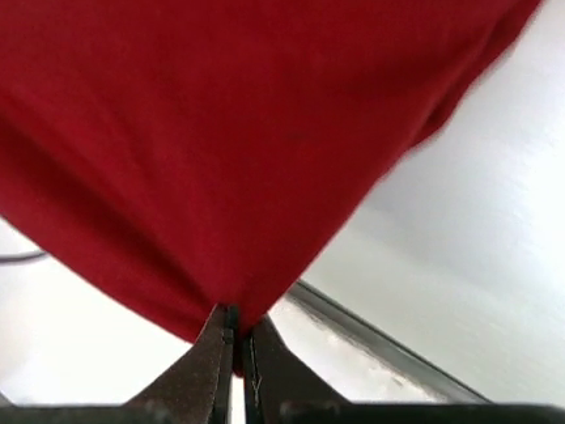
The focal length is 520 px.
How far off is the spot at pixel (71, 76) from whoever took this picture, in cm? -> The spot at pixel (71, 76) sits about 20.9 centimetres away.
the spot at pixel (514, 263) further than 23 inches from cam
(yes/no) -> No.
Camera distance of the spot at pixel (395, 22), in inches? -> Maybe 7.9 inches.
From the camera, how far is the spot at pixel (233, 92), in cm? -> Close to 21.0 centimetres.
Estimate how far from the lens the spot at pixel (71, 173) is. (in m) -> About 0.194 metres from the camera.
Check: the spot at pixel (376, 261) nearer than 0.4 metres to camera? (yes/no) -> Yes.
